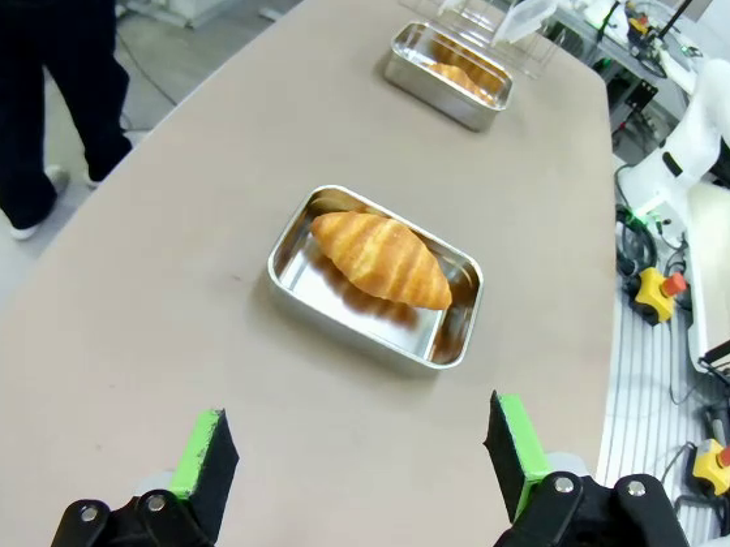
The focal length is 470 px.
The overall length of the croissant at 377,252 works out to 12 cm.
